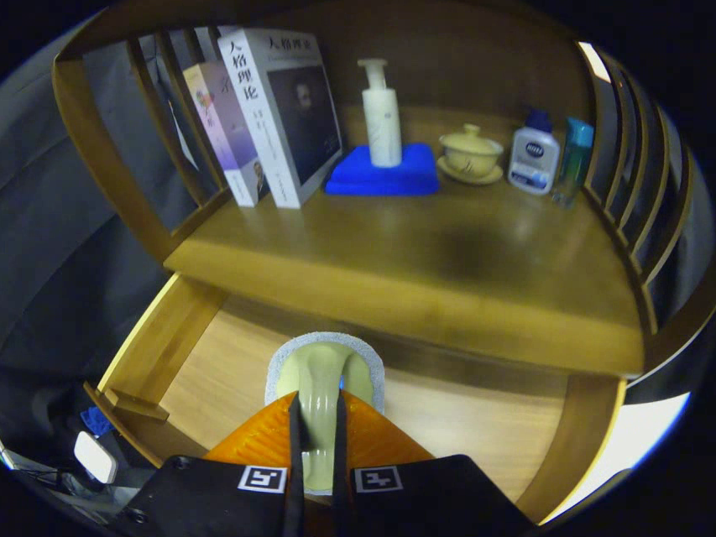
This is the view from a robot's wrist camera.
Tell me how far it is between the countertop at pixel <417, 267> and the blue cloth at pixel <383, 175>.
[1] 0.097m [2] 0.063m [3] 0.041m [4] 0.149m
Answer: [4] 0.149m
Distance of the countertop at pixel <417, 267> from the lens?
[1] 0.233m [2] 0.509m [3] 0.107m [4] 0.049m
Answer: [1] 0.233m
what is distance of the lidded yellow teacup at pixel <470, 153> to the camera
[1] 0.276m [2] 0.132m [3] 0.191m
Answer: [1] 0.276m
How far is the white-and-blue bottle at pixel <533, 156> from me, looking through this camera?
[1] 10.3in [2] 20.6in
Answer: [1] 10.3in
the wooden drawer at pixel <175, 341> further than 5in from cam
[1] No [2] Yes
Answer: [2] Yes
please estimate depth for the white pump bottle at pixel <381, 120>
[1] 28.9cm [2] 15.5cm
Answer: [1] 28.9cm
